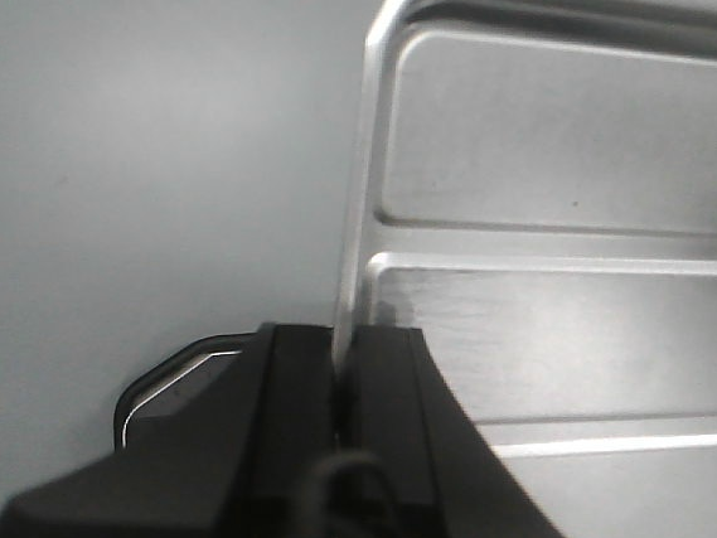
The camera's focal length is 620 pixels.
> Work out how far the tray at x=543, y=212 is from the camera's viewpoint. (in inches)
6.2 in
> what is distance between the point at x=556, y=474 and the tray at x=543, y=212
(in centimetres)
7.3 cm
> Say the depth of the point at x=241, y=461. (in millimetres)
78 mm
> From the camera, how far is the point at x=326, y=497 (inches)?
3.4 in
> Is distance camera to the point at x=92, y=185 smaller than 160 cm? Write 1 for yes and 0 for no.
1
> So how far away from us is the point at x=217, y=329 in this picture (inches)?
41.3 in
